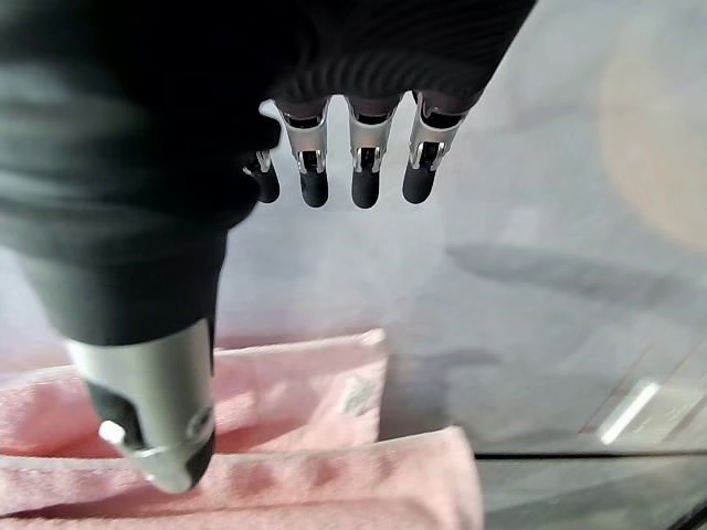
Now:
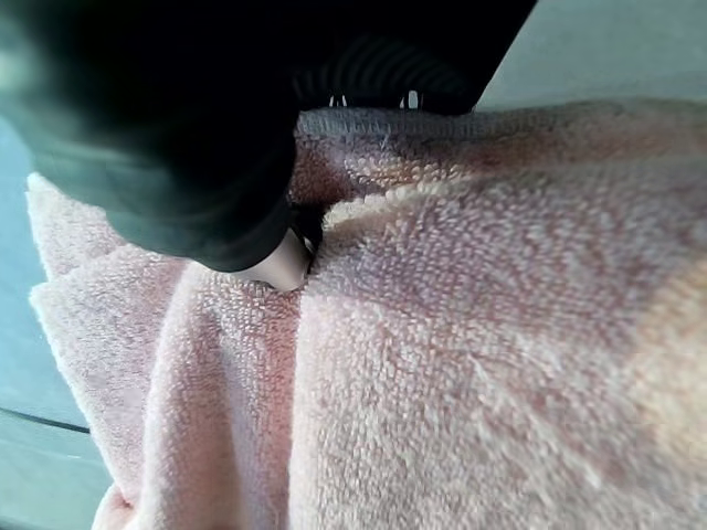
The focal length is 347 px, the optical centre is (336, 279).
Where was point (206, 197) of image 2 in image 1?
on the gripper
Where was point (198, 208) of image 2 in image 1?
on the gripper
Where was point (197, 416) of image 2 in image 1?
out of view
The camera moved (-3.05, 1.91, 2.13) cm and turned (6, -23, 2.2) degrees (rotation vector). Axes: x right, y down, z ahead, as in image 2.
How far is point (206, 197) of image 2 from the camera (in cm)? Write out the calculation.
Match in image 1: it moves with the camera, so can't triangulate
Depth ≈ 6.0 cm
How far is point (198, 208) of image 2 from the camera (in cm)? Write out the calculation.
Match in image 1: it moves with the camera, so can't triangulate
Depth ≈ 6.2 cm
